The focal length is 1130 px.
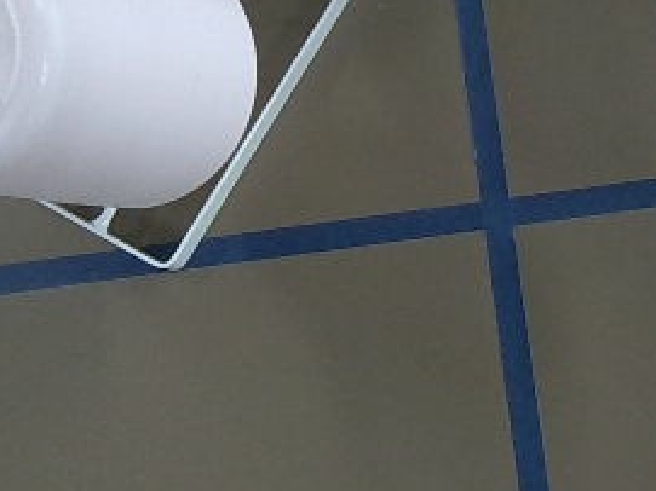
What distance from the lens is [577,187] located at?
383 millimetres

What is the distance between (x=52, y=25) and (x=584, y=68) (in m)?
0.207

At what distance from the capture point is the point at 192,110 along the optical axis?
11.09 inches

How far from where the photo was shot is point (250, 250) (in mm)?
398

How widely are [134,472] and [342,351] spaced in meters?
0.080

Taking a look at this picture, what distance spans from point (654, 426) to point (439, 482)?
7.5cm

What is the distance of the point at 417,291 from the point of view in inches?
15.29

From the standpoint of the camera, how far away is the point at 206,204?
395 millimetres

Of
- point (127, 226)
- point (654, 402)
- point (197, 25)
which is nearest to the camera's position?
point (197, 25)

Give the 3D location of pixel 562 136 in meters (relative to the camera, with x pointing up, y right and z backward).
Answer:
(0.038, 0.081, -0.385)

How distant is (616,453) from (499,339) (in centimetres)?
5.4

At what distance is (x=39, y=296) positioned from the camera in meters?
0.407

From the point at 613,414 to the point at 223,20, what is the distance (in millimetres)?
187

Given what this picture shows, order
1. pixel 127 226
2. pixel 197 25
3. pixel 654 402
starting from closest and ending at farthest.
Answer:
1. pixel 197 25
2. pixel 654 402
3. pixel 127 226

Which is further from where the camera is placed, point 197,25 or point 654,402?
point 654,402

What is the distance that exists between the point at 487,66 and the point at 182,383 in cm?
15.1

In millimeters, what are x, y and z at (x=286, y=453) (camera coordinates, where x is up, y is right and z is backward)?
(-70, -13, -390)

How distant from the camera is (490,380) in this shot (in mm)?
382

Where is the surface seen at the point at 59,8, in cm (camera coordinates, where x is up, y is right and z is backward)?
(4.9, -5.5, -24.1)

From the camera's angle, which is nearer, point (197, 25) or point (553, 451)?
point (197, 25)

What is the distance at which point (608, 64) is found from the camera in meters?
0.385

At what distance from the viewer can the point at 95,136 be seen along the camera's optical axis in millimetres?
257
